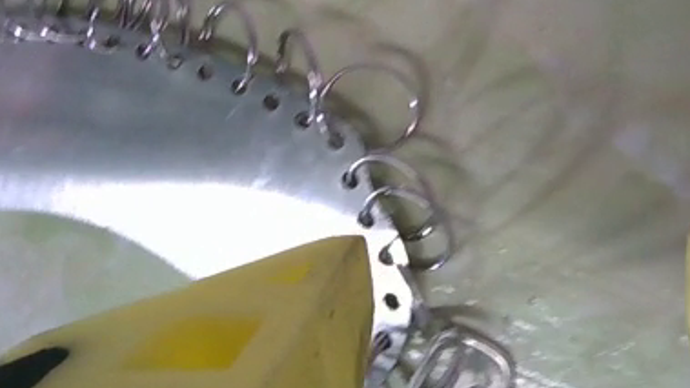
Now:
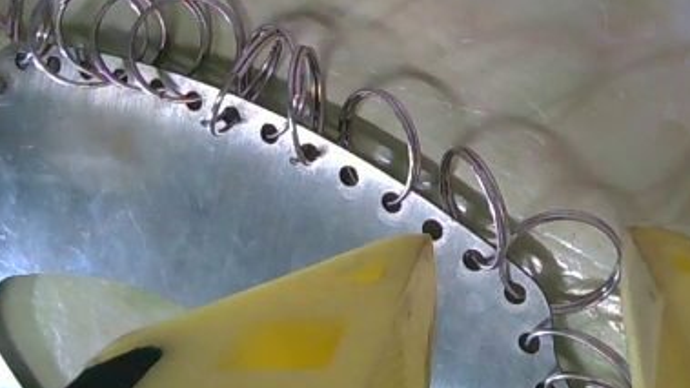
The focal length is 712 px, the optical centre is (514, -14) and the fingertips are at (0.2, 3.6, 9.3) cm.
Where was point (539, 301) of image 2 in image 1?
[356, 144]
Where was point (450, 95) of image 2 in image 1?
[283, 5]
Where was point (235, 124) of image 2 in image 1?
[116, 49]
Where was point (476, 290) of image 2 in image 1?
[306, 145]
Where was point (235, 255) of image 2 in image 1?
[117, 159]
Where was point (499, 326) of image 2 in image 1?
[325, 170]
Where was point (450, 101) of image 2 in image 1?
[283, 9]
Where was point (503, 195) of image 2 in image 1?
[320, 65]
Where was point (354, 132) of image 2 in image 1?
[210, 42]
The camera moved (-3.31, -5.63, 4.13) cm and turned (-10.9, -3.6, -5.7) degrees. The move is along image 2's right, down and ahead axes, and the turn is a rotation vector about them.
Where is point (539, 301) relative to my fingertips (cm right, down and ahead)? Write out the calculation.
Match in image 1: (356, 144)
Lens distortion: small
Corrected for the turn = (356, 144) rotated by (10.9, 3.6, 5.7) degrees = (398, -8)
Shift in y = -8 - 301 = -309 px
Pixels from centre = -8 - (-14) = 6 px
Depth = (focal length * move down - pixels from centre * move ahead) / shift = (712 * (-5.63) - 6 * 4.13) / (-309) = (-4008.56 - 24.78) / (-309) = -4033.34 / (-309) = 13.1 cm
Right of the camera = (x - centre x) * depth / focal length = (539 - 514) * 13.1 / 712 = 0.5 cm
Down from the camera = (y - centre y) * depth / focal length = (301 - (-14)) * 13.1 / 712 = 5.8 cm
Offset = (right, down, depth) - fingertips = (0.5, 5.8, 13.1) - (0.2, 3.6, 9.3) = (0.3, 2.2, 3.8) cm
Between the fingers? no
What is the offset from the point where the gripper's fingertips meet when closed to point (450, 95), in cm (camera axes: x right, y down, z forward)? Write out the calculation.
Match in image 1: (283, 5)
Lens distortion: small
Corrected for the turn = (283, 5) rotated by (10.9, 3.6, 5.7) degrees = (334, -151)
Shift in y = -151 - 95 = -246 px
Pixels from centre = -151 - (-14) = -137 px
Depth = (focal length * move down - pixels from centre * move ahead) / shift = (712 * (-5.63) - (-137) * 4.13) / (-246) = (-4008.56 - (-565.81)) / (-246) = -3442.75 / (-246) = 14.0 cm
Right of the camera = (x - centre x) * depth / focal length = (450 - 514) * 14.0 / 712 = -1.3 cm
Down from the camera = (y - centre y) * depth / focal length = (95 - (-14)) * 14.0 / 712 = 2.1 cm
Offset = (right, down, depth) - fingertips = (-1.3, 2.1, 14.0) - (0.2, 3.6, 9.3) = (-1.5, -1.5, 4.7) cm
Between the fingers? no
